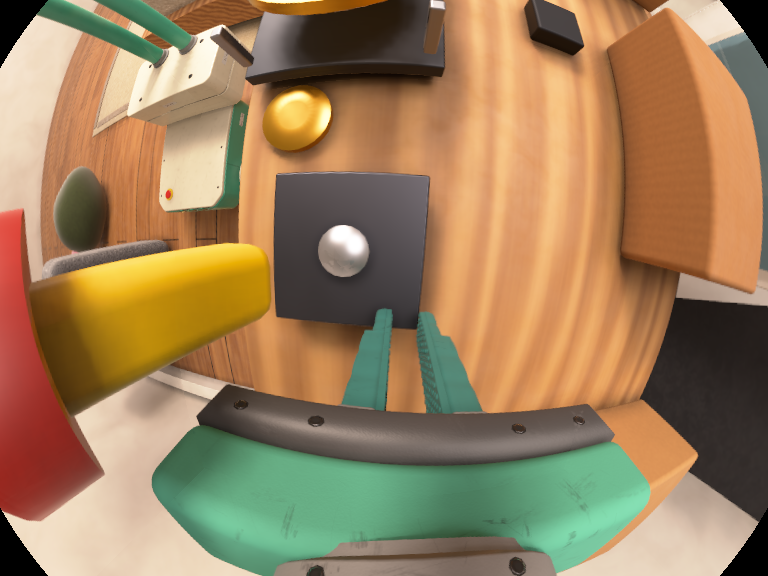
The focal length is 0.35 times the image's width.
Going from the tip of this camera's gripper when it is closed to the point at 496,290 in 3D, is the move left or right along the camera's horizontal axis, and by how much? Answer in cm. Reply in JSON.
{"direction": "right", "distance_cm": 9.1}

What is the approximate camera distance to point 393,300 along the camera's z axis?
8.07 inches

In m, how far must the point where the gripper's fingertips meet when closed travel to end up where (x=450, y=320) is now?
0.062

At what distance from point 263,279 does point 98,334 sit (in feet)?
0.187

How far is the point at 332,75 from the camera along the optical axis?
19.5cm

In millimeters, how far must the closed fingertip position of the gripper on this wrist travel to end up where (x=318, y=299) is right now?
71

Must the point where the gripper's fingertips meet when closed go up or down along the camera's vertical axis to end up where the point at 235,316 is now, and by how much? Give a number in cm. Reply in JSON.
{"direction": "up", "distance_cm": 2.0}

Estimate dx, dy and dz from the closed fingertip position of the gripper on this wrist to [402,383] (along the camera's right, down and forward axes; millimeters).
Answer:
(3, 71, 60)

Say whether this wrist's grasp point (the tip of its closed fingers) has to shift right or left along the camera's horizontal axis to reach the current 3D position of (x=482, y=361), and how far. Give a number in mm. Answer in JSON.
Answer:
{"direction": "right", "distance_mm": 86}

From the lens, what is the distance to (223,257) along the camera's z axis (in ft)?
0.223

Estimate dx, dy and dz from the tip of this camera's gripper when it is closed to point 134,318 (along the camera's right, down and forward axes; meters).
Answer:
(-0.069, -0.022, -0.167)

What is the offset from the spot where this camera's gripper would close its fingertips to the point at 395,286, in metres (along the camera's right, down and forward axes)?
(-0.007, -0.030, -0.004)

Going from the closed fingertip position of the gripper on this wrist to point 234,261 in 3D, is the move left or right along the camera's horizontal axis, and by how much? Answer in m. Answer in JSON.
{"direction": "left", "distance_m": 0.061}

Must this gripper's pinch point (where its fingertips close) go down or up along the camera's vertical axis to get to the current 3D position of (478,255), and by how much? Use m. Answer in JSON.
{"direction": "up", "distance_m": 0.058}

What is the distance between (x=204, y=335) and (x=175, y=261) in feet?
0.071

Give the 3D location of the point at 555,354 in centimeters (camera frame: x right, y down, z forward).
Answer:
(19.3, 7.5, 25.1)

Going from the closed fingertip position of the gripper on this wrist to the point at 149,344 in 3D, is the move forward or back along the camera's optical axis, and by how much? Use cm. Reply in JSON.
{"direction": "back", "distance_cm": 16.3}

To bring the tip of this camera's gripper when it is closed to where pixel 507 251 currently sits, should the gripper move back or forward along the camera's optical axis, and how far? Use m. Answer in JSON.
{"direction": "forward", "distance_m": 0.022}

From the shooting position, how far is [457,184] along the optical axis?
0.709 feet

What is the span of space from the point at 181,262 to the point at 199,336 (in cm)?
2.0
